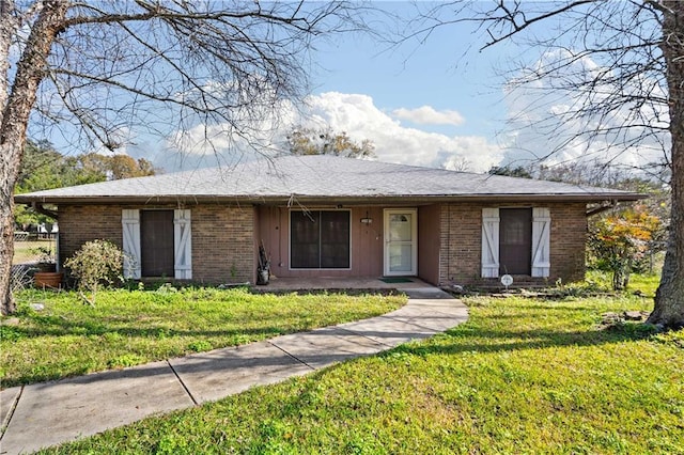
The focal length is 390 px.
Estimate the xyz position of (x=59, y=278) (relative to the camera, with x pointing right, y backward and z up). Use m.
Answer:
(-6.55, -9.01, -1.18)

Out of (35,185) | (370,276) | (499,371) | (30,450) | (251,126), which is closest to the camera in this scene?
(30,450)

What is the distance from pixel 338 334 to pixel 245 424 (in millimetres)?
2498

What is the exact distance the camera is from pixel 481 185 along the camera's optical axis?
9734mm

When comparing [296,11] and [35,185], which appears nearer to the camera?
[296,11]

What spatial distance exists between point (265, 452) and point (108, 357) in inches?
107

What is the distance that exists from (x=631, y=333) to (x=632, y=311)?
4.78 feet

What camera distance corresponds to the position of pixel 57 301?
718 centimetres

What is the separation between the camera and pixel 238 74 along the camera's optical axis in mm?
4711

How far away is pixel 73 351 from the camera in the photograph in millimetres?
4512

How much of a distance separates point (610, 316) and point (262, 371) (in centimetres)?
559

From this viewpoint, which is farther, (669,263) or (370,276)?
(370,276)

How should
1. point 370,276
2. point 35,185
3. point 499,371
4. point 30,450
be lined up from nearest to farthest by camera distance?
point 30,450 < point 499,371 < point 370,276 < point 35,185

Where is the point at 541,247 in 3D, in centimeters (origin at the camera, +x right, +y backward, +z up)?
(486, -948, -48)

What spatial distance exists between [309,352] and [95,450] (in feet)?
7.67

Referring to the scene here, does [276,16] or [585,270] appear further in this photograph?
[585,270]

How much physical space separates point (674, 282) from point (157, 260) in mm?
10093

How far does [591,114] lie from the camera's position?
4.14 metres

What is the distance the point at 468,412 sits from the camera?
317cm

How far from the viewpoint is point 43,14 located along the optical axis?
5066mm

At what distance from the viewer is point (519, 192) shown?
887 centimetres

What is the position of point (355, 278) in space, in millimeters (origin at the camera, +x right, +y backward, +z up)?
(373, -10852, -1416)

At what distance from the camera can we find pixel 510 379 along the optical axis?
3783 millimetres
